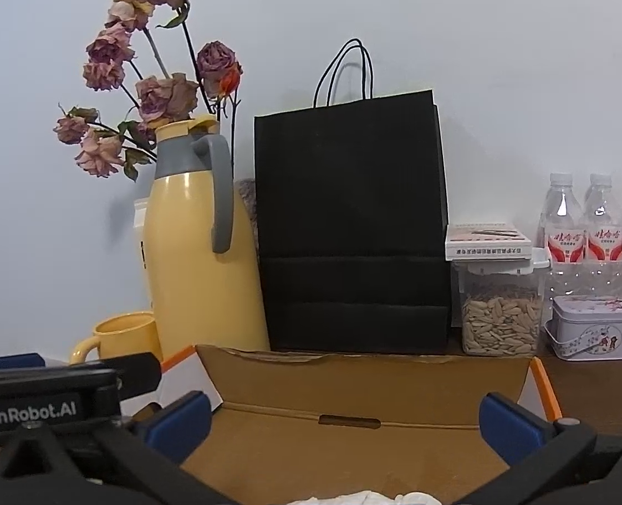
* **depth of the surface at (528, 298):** 42.6 cm
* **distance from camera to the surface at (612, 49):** 43.3 cm
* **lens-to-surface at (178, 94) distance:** 48.3 cm
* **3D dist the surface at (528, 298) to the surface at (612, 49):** 41.0 cm
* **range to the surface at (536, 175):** 51.6 cm
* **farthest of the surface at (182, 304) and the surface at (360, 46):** the surface at (360, 46)
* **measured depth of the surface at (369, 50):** 57.4 cm
